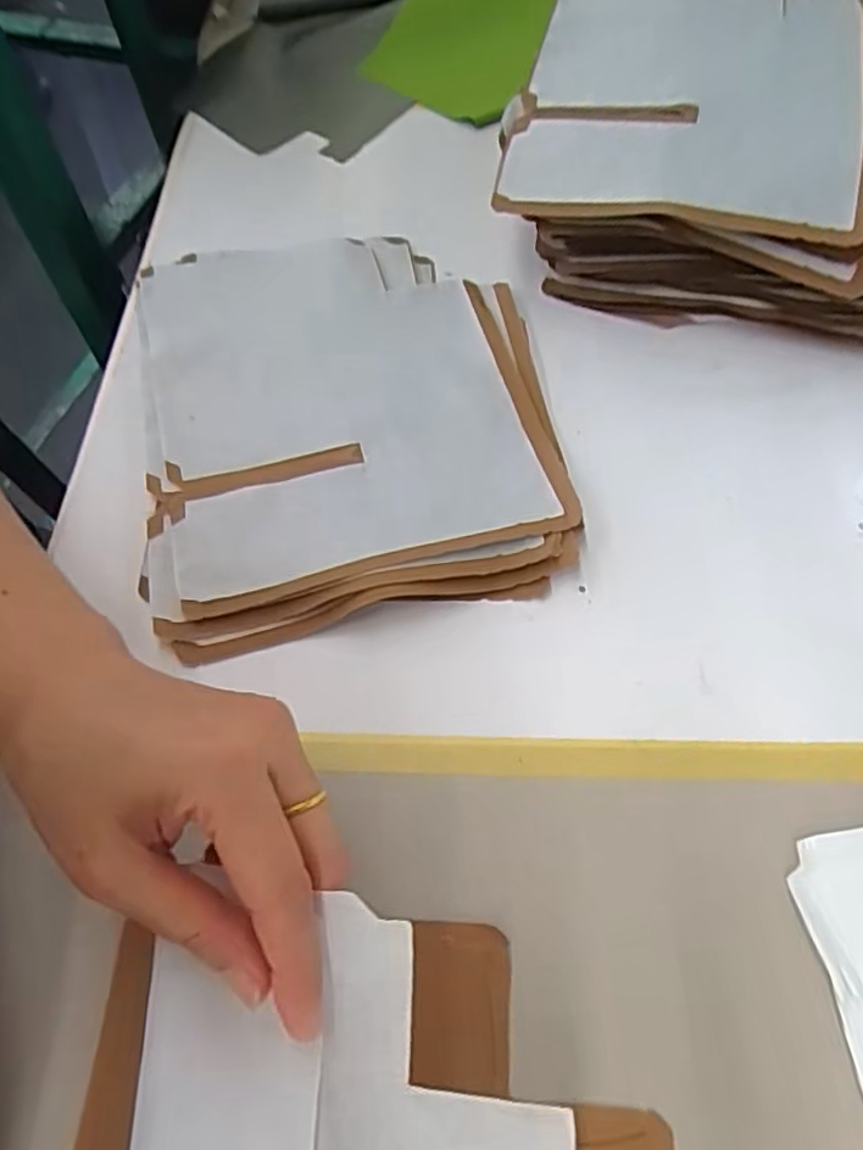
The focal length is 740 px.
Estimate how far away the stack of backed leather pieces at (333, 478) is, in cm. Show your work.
Opposite edges: (145, 523), (583, 523)
True span ≈ 23.2 cm
Span in pixels = 583 - 145 = 438 px
Depth = focal length × true span / span in pixels = 740 × 23.2 / 438 = 39.2 cm
